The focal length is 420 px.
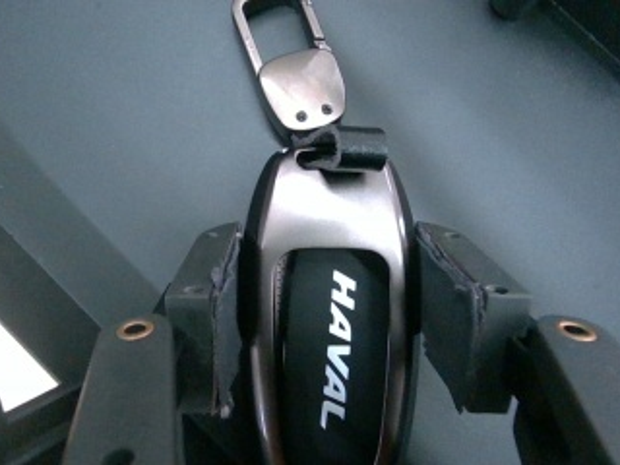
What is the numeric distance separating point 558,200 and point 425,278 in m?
0.057

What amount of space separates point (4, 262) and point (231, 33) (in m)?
0.087

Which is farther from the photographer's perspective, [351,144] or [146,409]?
[351,144]

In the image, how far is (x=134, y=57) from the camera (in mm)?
114

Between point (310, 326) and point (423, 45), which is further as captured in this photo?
point (423, 45)

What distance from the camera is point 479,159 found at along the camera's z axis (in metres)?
0.116

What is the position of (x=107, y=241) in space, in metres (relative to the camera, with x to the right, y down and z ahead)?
(-0.054, 0.002, 0.109)

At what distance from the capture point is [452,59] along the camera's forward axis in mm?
118

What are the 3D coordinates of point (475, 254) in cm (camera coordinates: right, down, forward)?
(3.1, 0.4, 8.0)

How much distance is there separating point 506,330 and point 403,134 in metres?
0.064

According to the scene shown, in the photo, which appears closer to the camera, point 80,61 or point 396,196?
point 396,196

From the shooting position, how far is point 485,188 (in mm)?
116

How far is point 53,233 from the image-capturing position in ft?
0.357

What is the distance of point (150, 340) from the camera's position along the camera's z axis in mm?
63

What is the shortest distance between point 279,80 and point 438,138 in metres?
0.046

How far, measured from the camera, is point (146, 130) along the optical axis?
0.112m

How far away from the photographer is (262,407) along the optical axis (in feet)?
0.281

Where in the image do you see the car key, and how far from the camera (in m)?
(322,291), 0.086 m
